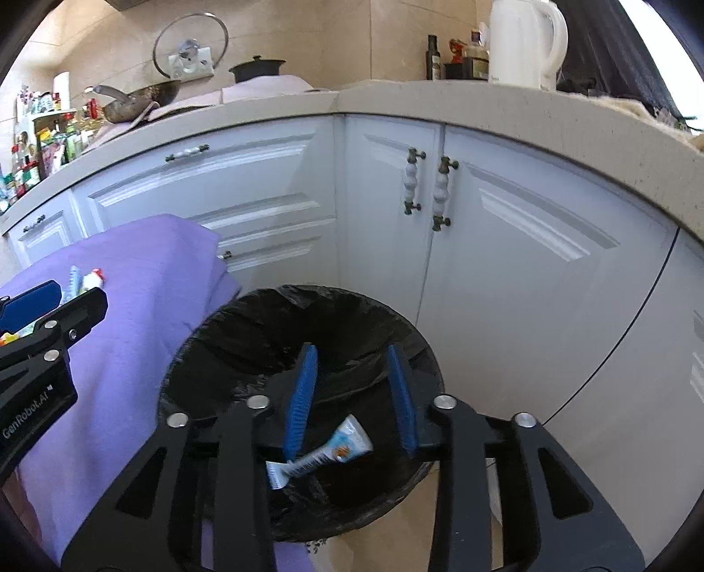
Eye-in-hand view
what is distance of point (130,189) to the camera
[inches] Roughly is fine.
20

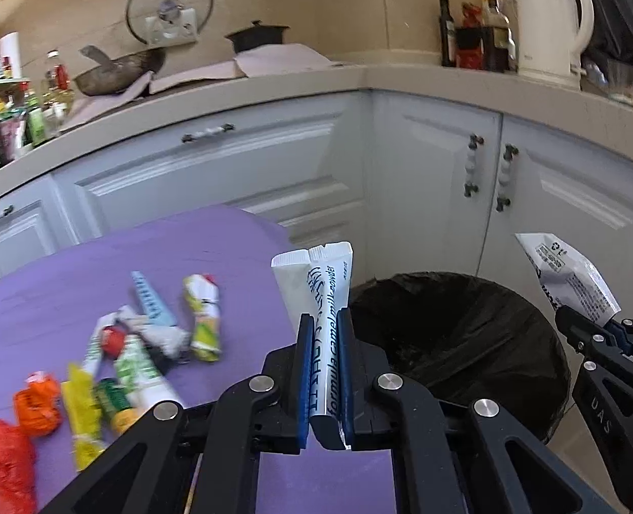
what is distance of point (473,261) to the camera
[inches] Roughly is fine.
23

